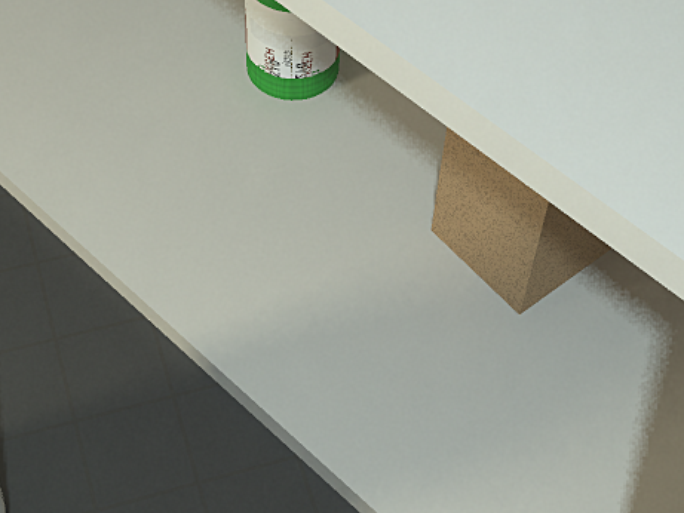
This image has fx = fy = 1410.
the point at (313, 421) distance to camera (inches):
22
distance camera to the point at (155, 31) (inches):
27
the point at (570, 269) z distance from camera (inches):
23
3D distance between the point at (570, 269) and the point at (149, 209) (inches):
7
measured depth of the point at (377, 279) (inches):
24
estimated depth of the point at (193, 261) (inches):
24
